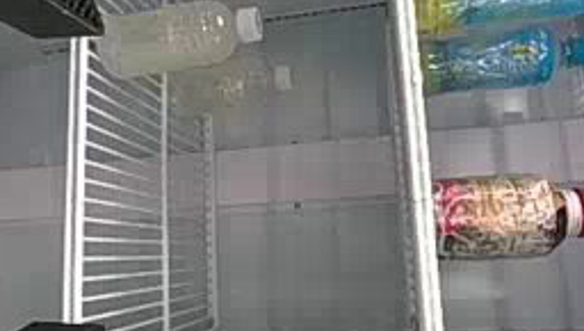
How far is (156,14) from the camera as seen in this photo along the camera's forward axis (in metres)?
0.46

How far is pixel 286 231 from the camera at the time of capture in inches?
28.46

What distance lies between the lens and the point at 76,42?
436 mm

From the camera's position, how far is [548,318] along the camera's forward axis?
25.12 inches

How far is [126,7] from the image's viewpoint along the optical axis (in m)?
0.54

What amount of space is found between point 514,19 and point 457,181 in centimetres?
14.1

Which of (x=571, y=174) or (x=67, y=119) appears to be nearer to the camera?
(x=571, y=174)

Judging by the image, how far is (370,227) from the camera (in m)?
0.70

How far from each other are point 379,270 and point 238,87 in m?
0.32

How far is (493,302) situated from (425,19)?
1.380 feet

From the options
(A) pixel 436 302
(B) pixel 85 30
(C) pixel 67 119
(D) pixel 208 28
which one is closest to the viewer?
(B) pixel 85 30

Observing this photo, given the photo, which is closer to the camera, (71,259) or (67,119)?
(71,259)

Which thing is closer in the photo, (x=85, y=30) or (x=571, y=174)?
(x=85, y=30)

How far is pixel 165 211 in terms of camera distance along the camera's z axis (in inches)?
22.53

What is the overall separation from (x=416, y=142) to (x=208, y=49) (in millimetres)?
213

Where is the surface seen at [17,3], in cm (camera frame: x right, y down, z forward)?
(-7.8, -4.6, 13.9)

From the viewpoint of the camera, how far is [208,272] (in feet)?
2.36

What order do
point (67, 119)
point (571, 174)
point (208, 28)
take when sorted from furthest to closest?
point (67, 119), point (571, 174), point (208, 28)

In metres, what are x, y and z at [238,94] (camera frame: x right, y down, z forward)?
(-0.065, -0.085, 0.599)

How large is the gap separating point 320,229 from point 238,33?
347 millimetres

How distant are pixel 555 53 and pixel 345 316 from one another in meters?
0.42

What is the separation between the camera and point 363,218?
70.6 cm

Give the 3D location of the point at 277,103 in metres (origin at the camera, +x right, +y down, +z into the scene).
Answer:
(-0.023, -0.094, 0.765)
